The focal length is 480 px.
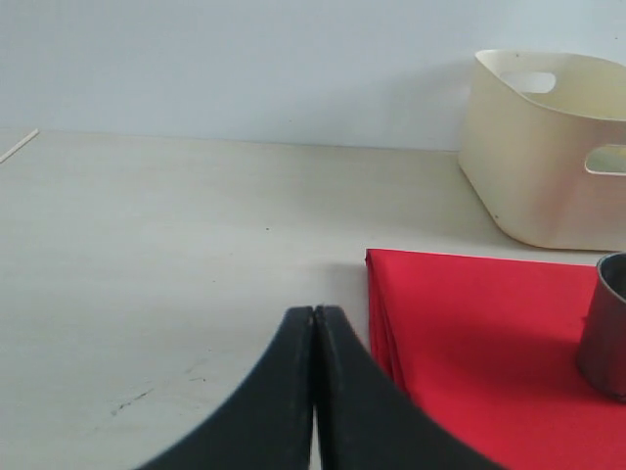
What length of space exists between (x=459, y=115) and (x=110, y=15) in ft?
1.53

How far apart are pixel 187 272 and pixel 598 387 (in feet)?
1.05

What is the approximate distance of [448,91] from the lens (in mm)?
646

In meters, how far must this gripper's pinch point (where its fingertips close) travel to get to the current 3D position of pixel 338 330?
0.02

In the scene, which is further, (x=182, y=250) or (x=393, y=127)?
(x=393, y=127)

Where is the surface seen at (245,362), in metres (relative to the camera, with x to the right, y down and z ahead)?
(-0.047, 0.106, 0.344)

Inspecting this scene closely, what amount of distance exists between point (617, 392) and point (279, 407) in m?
0.31

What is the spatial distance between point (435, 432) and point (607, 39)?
0.70 meters

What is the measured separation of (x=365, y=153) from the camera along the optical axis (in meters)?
0.67

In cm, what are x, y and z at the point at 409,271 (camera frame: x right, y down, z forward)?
(8.1, 4.8, 39.8)

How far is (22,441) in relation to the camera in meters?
0.29

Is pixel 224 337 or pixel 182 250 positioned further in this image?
pixel 182 250

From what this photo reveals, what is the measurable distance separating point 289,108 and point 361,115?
10.0cm

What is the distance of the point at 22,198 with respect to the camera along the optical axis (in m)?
0.52

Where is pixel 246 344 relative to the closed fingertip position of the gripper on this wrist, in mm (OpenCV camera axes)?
(-49, 65, 239)

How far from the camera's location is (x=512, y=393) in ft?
0.98

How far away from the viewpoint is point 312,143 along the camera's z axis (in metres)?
0.68

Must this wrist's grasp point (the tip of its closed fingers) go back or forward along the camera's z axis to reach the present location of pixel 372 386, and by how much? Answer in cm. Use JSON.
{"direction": "back", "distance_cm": 3.9}

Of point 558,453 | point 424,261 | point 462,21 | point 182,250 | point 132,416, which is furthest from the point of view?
point 462,21

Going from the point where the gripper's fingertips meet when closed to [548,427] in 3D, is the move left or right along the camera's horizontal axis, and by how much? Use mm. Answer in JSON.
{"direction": "right", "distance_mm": 135}

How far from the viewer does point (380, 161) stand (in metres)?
0.65

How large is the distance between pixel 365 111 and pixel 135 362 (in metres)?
0.45

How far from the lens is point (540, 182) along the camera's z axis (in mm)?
451

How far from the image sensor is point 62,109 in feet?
2.14

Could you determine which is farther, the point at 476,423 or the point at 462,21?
the point at 462,21

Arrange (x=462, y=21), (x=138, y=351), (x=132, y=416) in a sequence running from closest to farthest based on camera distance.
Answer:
(x=132, y=416)
(x=138, y=351)
(x=462, y=21)

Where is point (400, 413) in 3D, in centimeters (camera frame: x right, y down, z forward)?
(1.3, 3.0, 7.3)
